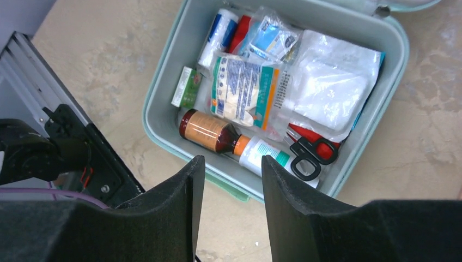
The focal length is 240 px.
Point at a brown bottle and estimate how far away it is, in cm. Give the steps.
Location: (204, 129)
Endpoints: (181, 120), (244, 147)
Span in pixels = sqrt((244 - 181)^2 + (147 - 120)^2) = 69 px
Physical span ≈ 9.4 cm
Distance from the camera = focal length * physical span / span in pixels = 240 * 9.4 / 69 = 32.7 cm
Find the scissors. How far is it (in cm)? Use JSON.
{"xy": [303, 148], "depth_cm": 28.9}
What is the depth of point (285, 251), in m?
0.080
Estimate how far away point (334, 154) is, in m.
0.283
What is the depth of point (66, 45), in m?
0.450
